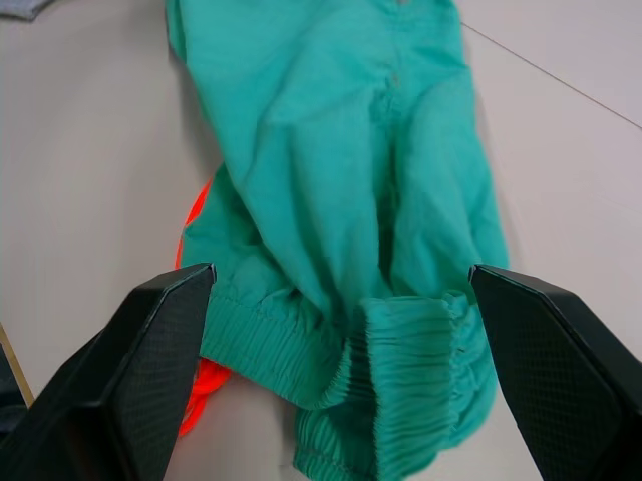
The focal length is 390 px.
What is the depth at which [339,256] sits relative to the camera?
0.482 feet

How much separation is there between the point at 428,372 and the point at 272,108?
136mm

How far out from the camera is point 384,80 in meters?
0.219

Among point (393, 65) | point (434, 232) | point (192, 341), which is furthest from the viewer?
point (393, 65)

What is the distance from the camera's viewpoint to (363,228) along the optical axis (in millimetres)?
152

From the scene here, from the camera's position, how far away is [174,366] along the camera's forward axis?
0.076 m

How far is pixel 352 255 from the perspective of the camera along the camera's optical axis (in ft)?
0.481

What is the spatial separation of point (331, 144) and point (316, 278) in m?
0.059

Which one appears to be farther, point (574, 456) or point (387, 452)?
point (387, 452)

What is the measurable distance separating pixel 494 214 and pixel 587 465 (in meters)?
0.150

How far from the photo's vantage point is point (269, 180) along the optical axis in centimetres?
16.5

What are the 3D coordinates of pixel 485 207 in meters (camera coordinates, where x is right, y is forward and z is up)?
(0.083, 0.191, 0.016)

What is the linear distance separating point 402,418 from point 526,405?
3.8 centimetres

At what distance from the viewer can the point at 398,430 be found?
0.105 metres

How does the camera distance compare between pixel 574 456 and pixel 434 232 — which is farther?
pixel 434 232

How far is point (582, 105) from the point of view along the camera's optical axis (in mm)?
289

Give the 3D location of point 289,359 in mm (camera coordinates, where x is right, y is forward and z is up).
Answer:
(-10, 142, -43)

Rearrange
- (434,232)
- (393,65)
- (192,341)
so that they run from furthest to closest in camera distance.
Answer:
(393,65) > (434,232) > (192,341)

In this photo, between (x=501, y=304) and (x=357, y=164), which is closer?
(x=501, y=304)

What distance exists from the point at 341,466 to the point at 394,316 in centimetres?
5.5

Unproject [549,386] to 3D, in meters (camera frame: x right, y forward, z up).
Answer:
(0.042, 0.069, -0.026)

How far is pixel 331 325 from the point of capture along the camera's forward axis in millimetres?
143

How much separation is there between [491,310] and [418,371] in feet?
0.095
